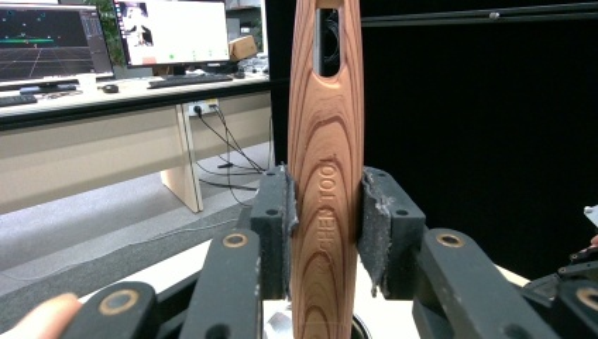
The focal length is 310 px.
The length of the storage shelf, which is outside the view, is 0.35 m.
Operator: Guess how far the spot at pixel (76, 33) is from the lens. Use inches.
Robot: 56.6
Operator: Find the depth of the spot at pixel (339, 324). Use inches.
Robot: 4.5
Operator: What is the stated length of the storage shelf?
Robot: 0.35 m.
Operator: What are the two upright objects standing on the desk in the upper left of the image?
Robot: Computer monitors.
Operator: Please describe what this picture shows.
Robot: A dark two-jawed gripper holds an upright object with a wood-grain pattern and a slot near its top, with a desk, monitors and cables at the left and a black backdrop behind.
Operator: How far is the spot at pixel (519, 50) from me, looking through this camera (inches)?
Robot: 34.6
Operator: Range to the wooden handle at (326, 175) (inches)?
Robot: 3.7
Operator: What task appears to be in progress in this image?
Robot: A gripper appears to be grasping and holding a wood-patterned utensil handle.
